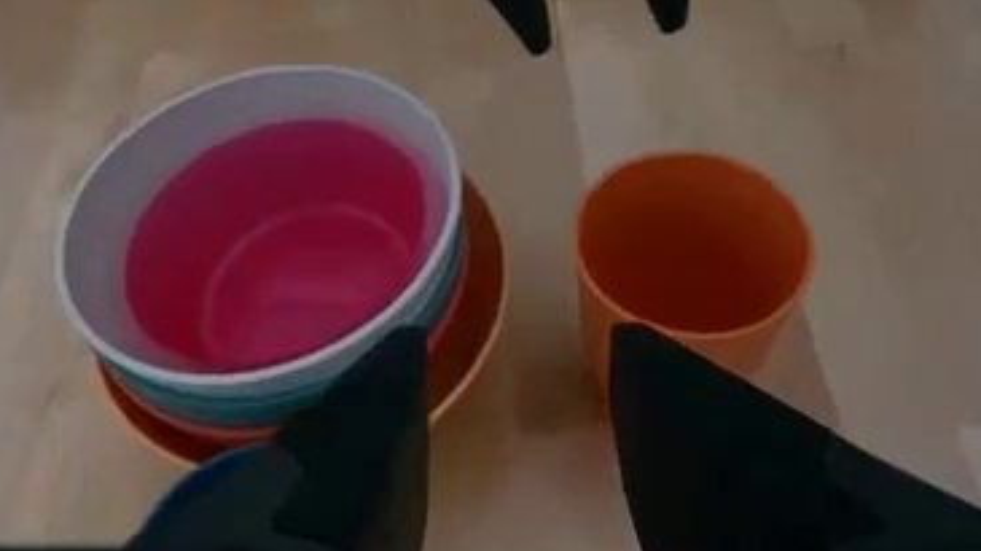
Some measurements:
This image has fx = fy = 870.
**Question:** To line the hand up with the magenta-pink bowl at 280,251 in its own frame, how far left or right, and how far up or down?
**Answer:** 7.8cm to the left, 9.3cm down

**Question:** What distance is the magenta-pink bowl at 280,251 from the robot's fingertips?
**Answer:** 28.4cm

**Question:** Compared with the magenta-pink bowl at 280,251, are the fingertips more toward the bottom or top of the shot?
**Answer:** bottom

